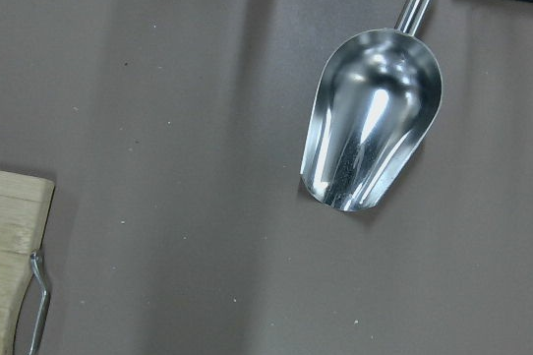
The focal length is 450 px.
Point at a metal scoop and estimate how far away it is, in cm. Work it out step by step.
Position in the image: (380, 87)
Edges: (325, 66), (440, 102)
Apparent size = √((440 - 325)² + (102 - 66)²) = 121 px
Physical size ≈ 9.7 cm
Depth = focal length × physical size / apparent size = 450 × 9.7 / 121 = 36.1 cm
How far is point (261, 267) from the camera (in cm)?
38.7
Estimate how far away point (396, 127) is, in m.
0.38
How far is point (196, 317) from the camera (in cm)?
38.3
